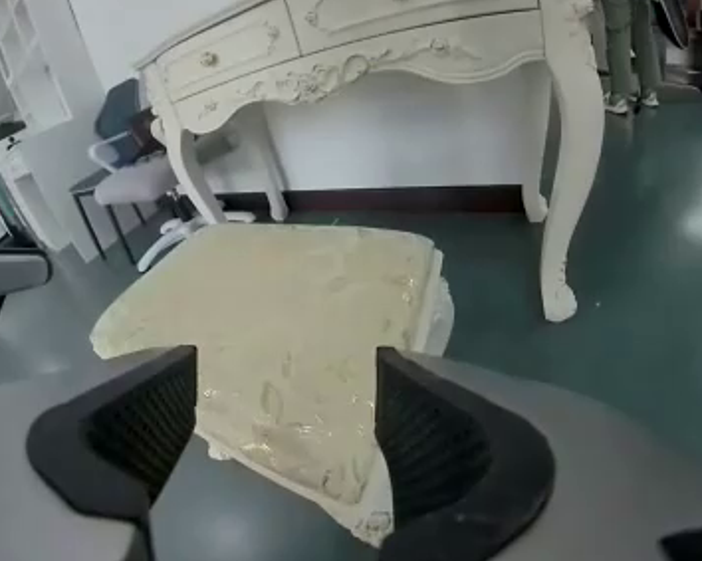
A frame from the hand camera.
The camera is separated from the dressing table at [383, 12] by 34.3 cm.
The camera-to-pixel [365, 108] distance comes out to 85.0 cm.
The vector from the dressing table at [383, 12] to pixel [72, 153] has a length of 162.7 cm.
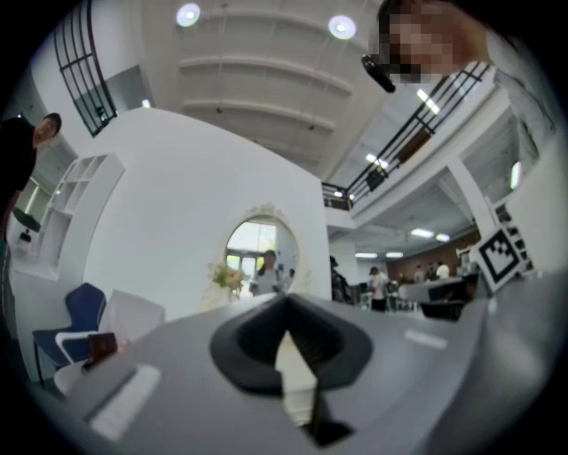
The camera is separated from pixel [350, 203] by 342.0 cm.
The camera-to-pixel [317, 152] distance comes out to 471.9 cm.
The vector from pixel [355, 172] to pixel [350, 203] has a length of 197.6 cm.
